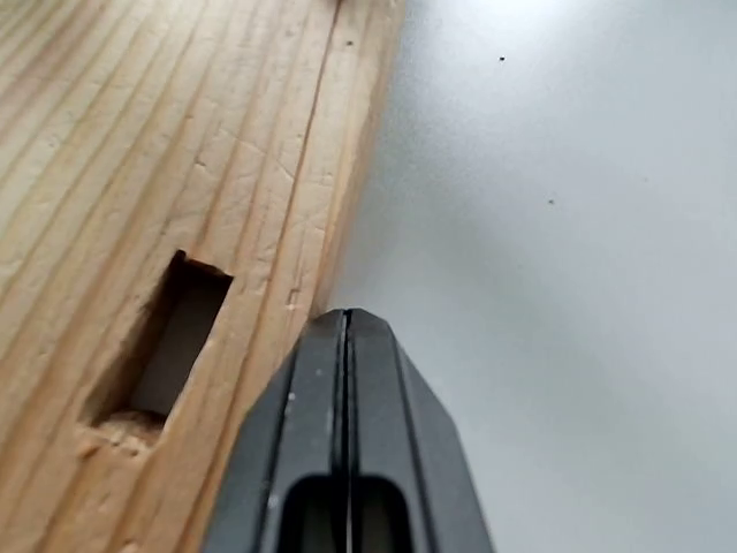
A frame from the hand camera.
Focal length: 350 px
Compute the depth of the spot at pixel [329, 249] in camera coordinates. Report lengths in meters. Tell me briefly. The spot at pixel [329, 249] sits 0.100 m from the camera.
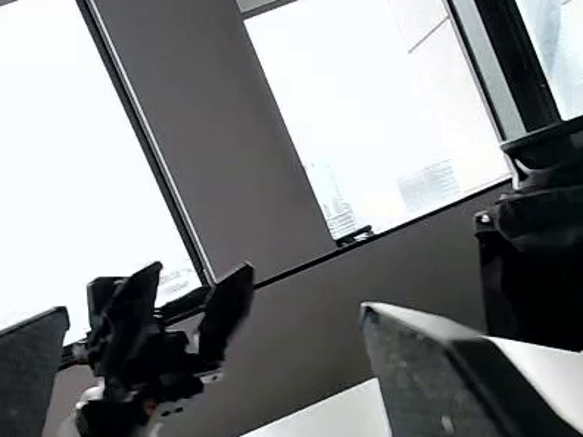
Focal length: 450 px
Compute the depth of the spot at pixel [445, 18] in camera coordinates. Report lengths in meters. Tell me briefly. The spot at pixel [445, 18] sits 2.000 m from the camera.
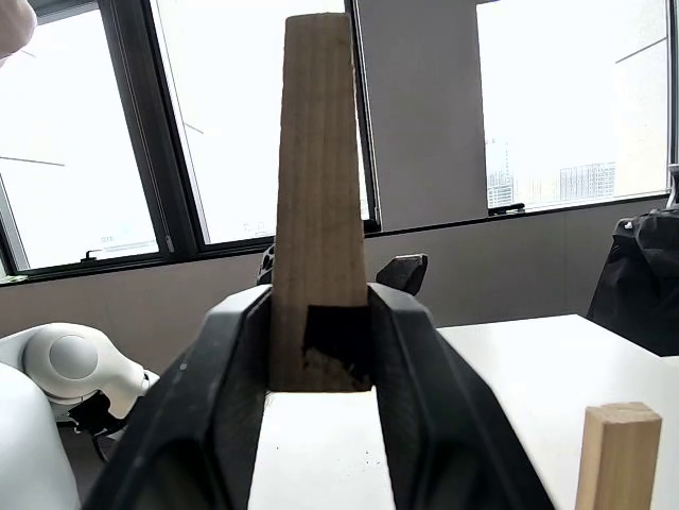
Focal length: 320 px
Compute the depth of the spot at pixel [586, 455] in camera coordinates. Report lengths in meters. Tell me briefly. The spot at pixel [586, 455] sits 0.207 m from the camera.
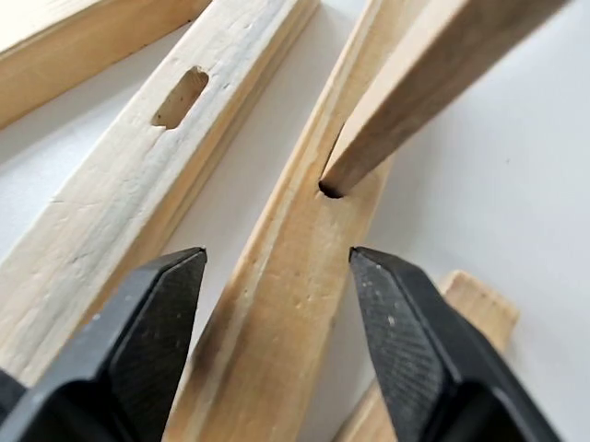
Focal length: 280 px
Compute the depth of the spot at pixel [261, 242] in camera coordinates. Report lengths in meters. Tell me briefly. The spot at pixel [261, 242] sits 0.097 m from the camera.
